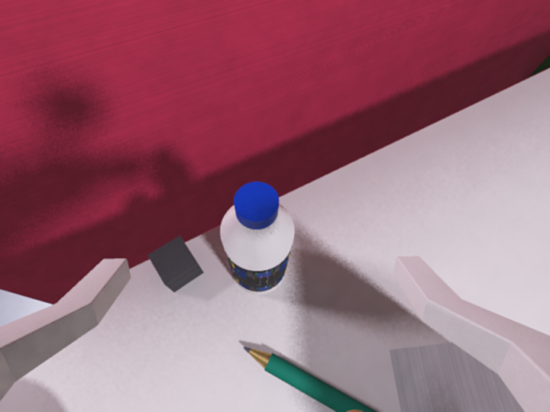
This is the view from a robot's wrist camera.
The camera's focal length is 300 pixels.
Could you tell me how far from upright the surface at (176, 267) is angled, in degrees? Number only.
90
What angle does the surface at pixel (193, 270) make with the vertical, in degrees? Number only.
1
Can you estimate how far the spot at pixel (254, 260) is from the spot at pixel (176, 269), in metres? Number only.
0.11
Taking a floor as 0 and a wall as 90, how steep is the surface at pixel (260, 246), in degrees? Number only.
61
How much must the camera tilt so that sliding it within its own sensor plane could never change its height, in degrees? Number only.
28
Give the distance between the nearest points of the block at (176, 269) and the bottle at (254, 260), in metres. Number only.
0.03
